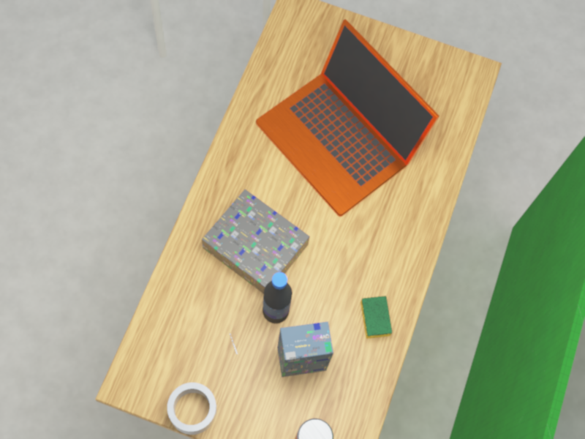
Which is further into the scene, point <80, 205> or the sponge at <376, 317>? Reply in plain English.
I think point <80, 205>.

What distance separates the bottle at <277, 299> from the camera? Measure in metres. Reply in plain English.
1.84 metres.

From the sponge at <376, 317>, how far is point <420, 325>? Measure in metres. Reply in plain English.
Looks like 1.01 metres.

Checking: how far is the box at <254, 241> from my camera right now? Measure in metres. Reply in plain English.
About 1.99 metres from the camera.

dist the box at <254, 241> to the bottle at <277, 299>? Measure in metres. Reply in plain English.
Best guess: 0.20 metres.

From this vantage point, how far off is point <467, 231>? Measure in metres. Reply in plain English.
It's about 3.08 metres away.

